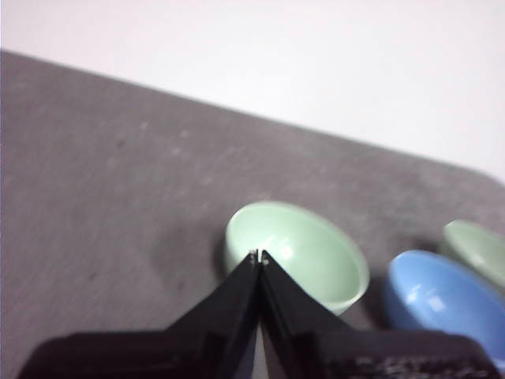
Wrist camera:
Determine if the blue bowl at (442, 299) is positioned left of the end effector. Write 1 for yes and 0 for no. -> 0
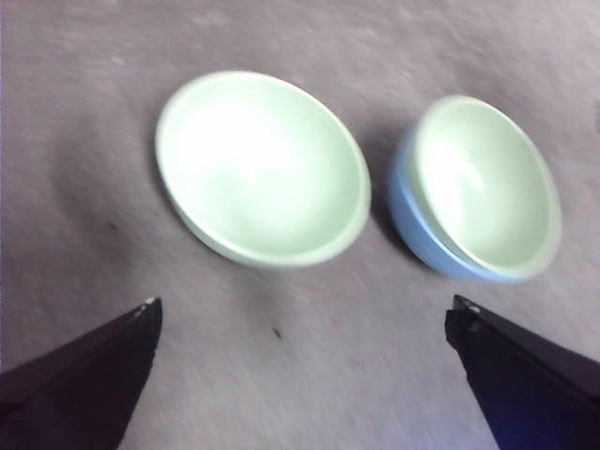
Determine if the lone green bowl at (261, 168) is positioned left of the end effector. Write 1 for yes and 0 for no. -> 1
